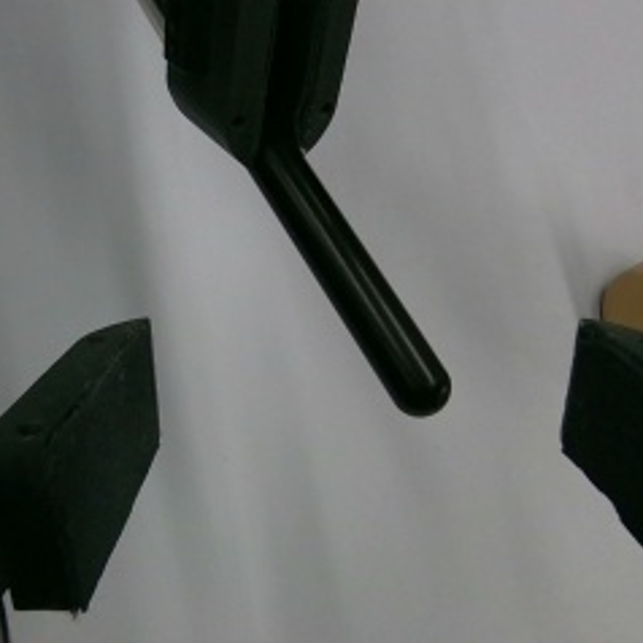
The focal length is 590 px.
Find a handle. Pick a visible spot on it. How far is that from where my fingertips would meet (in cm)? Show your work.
Where the fingertips would meet: pixel (356, 352), depth ≈ 11.2 cm
Handle: pixel (384, 330), depth ≈ 11.3 cm
Forward = object depth - fingertip depth = 11.3 - 11.2 = 0.1 cm
Right of the fingertips ≈ 0.6 cm
Down from the fingertips ≈ -0.4 cm
Total distance = sqrt(forward^2 + right^2 + down^2) = sqrt(0.1^2 + 0.6^2 + (-0.4)^2) = 0.7 cm
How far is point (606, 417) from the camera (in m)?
0.085
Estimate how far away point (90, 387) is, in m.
0.077
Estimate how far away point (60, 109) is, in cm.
20.3
